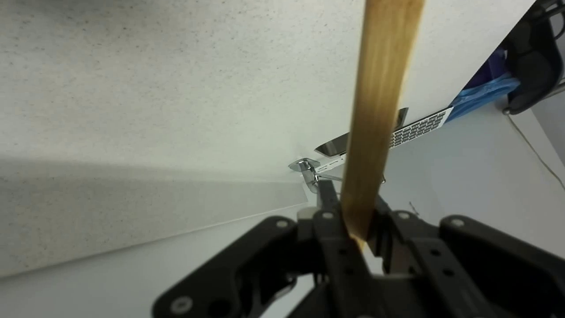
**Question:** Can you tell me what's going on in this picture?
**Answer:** A black gripper holds a long strip of light wood above a pale speckled surface, with a keyboard and some other items in the background.

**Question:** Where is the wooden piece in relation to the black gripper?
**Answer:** The wooden piece is between the gripper's jaws.

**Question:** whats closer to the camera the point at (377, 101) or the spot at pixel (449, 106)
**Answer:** point at (377, 101)

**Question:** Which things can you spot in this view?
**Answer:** I can see a black gripper, a long wooden piece, a pale speckled surface, a keyboard, a shiny metal object, and some blue and black items.

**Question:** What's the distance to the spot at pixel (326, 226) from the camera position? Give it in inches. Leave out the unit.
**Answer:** 4.7

